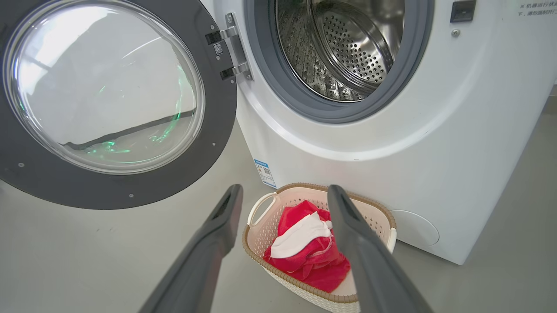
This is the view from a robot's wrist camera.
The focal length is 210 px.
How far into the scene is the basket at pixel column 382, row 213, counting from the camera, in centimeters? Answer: 41.6 centimeters.
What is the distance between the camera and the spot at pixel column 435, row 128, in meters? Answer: 0.290 meters.
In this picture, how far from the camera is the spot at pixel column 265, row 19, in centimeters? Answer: 41.9 centimeters.
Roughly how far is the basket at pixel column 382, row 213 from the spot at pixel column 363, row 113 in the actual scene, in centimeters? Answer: 20.0 centimeters.
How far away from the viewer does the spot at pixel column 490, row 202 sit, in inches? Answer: 11.5 inches.
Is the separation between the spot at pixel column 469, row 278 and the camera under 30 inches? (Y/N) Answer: Y.
